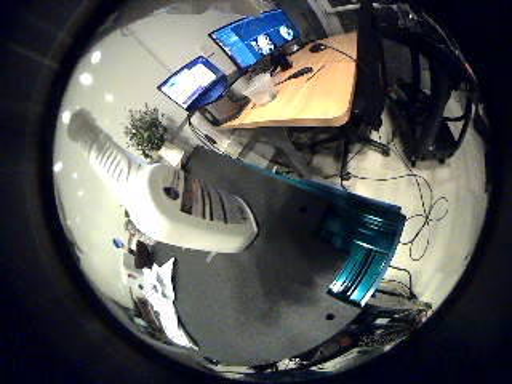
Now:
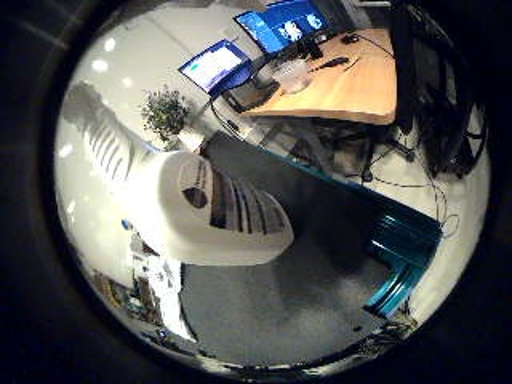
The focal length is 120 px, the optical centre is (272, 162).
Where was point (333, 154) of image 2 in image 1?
[311, 158]
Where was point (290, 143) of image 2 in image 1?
[268, 151]
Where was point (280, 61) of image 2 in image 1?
[254, 74]
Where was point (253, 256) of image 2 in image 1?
[218, 241]
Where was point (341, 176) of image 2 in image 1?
[320, 178]
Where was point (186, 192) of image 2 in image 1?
[165, 190]
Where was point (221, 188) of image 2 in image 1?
[190, 187]
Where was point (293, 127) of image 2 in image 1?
[268, 136]
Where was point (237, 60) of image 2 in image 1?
[212, 75]
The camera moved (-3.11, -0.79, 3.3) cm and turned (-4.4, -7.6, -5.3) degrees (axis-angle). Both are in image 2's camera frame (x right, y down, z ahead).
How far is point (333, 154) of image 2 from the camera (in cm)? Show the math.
Match in image 1: (311, 158)
Lens distortion: small
Corrected for the turn = (311, 158) rotated by (4.4, 7.6, 5.3) degrees = (330, 153)
Disparity in x = 330 - 333 = -3 px, too small to triangulate
Estimated depth ≈ 102.5 cm
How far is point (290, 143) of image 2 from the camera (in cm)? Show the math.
Match in image 1: (268, 151)
Lens distortion: small
Corrected for the turn = (268, 151) rotated by (4.4, 7.6, 5.3) degrees = (285, 142)
Disparity in x = 285 - 290 = -5 px, too small to triangulate
Estimated depth ≈ 117.1 cm
